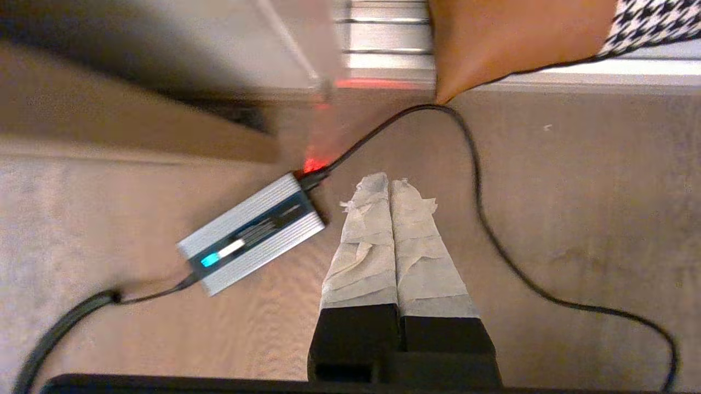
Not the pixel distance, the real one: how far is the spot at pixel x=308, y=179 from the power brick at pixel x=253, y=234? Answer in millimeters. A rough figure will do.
123
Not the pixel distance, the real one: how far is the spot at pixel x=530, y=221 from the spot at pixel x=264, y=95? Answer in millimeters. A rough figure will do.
477
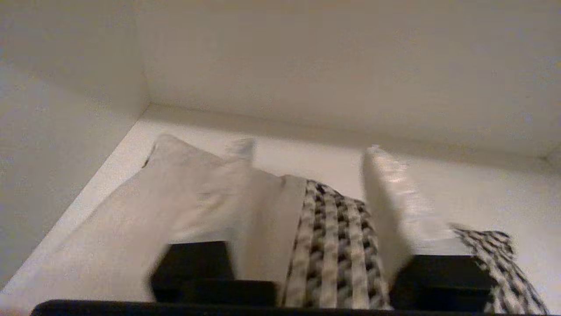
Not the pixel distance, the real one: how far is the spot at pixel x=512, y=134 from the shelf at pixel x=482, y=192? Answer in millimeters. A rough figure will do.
160
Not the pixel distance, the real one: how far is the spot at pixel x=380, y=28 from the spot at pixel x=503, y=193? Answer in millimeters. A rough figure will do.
363
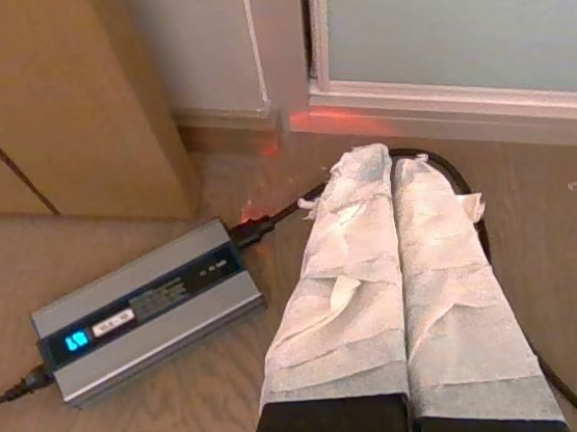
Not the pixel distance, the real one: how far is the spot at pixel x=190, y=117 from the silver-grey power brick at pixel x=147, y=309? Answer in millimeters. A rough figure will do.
234
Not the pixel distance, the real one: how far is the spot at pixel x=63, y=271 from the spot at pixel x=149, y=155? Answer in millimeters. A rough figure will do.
230
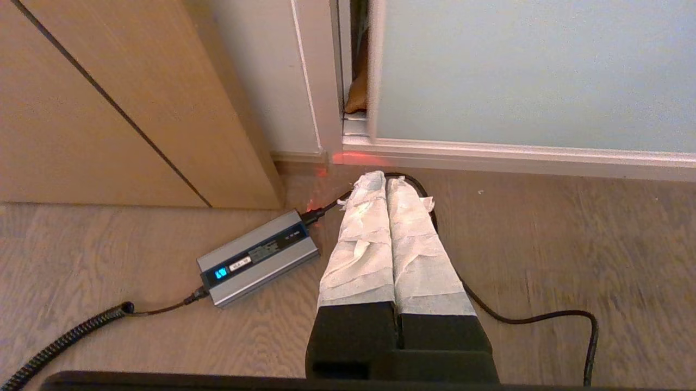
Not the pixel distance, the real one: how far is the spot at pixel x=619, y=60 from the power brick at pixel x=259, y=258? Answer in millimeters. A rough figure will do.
699
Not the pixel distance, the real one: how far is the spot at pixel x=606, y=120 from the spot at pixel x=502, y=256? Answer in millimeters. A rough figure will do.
325
